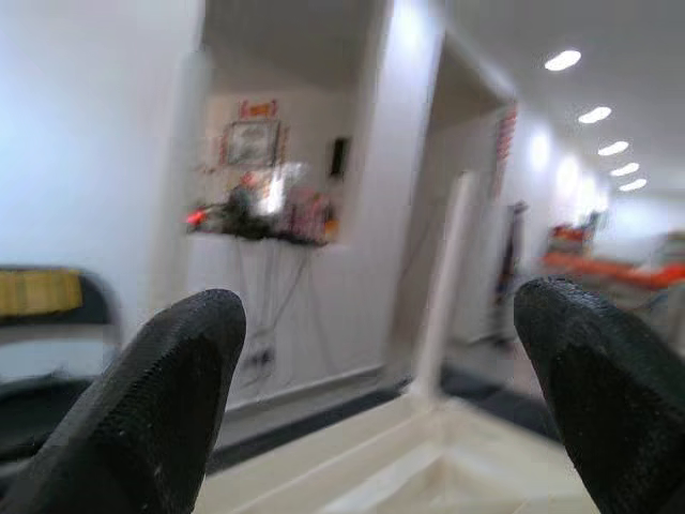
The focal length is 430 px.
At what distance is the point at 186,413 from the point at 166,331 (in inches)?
0.55

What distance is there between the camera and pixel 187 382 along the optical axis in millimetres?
70

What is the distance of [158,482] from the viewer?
6.3cm

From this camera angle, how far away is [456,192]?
612 millimetres

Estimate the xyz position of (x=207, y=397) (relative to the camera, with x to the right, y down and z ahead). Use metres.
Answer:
(-0.024, 0.026, 0.076)

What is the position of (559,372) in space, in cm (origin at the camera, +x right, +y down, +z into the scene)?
(3.8, 2.2, 7.7)

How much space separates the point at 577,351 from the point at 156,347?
69 millimetres

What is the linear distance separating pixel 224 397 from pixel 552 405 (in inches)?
2.53

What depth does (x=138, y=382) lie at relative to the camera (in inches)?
2.46

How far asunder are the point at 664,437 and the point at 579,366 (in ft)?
0.049

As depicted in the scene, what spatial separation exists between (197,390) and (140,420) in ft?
0.044

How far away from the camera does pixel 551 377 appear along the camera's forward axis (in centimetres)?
8.0

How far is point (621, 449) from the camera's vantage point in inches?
2.59

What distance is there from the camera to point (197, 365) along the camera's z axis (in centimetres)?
7.3

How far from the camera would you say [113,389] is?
0.062 m

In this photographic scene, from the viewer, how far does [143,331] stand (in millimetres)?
75

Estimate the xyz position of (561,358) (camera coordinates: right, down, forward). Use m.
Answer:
(0.039, 0.019, 0.076)
